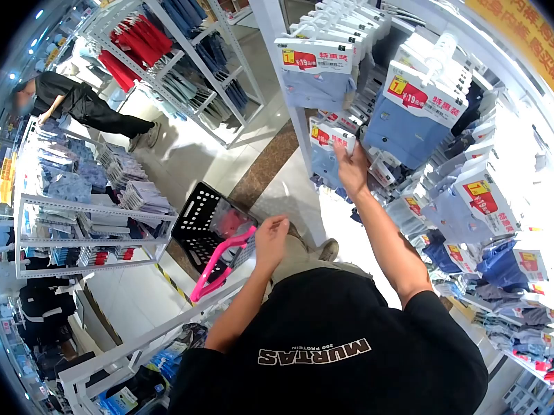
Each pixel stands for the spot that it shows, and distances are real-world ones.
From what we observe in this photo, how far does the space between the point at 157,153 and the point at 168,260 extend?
1157 millimetres

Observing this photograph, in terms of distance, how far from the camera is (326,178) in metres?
0.581

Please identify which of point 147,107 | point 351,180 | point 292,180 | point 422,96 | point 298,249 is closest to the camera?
point 422,96

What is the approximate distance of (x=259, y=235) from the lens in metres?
0.462

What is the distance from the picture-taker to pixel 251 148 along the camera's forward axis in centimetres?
175.4

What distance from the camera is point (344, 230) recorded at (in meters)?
1.508

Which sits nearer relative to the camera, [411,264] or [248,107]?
[411,264]

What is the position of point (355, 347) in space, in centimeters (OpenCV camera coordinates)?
(9.9, 17.9, 21.5)

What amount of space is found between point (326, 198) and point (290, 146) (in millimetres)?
509

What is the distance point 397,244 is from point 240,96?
154.6 cm

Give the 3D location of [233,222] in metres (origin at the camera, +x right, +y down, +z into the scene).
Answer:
(-0.310, 0.102, 1.495)

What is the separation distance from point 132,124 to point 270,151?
1984mm

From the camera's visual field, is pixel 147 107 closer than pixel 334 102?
No

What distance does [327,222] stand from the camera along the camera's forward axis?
152.4 cm

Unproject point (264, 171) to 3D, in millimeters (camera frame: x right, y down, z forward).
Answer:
(-97, -289, 1676)

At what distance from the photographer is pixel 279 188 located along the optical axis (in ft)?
5.277

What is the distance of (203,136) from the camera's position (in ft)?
6.407

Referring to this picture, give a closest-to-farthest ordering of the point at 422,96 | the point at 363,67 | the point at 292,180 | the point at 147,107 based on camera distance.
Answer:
the point at 422,96 → the point at 363,67 → the point at 292,180 → the point at 147,107

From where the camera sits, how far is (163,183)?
72.39 inches

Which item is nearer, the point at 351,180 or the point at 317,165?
the point at 351,180

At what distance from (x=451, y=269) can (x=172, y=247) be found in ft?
6.837

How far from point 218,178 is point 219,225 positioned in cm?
47.1

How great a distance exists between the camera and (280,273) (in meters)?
0.649
